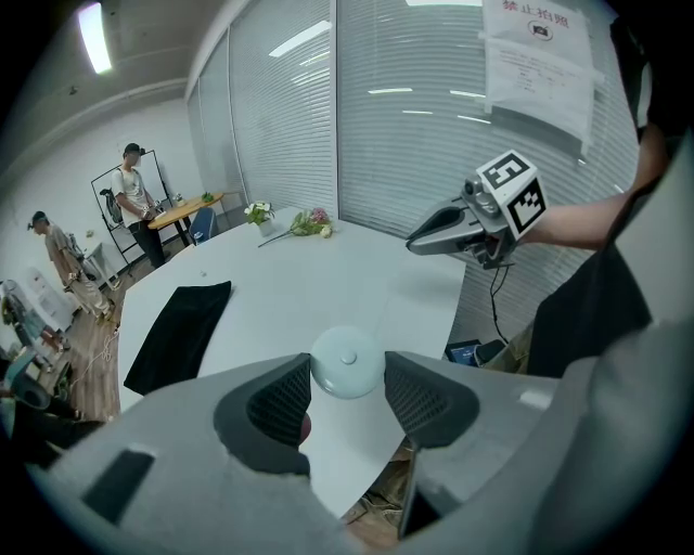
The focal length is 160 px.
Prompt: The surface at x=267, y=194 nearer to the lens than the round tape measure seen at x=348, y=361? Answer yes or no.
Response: no

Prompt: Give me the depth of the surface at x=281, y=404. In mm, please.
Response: Maybe 72 millimetres.

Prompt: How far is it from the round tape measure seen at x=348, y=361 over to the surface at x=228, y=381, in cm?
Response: About 7.7 centimetres.

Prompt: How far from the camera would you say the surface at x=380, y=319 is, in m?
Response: Depth: 0.351 metres.

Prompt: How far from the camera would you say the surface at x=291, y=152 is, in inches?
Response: Depth: 29.7 inches.

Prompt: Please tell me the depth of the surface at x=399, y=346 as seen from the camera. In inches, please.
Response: Maybe 11.8 inches.

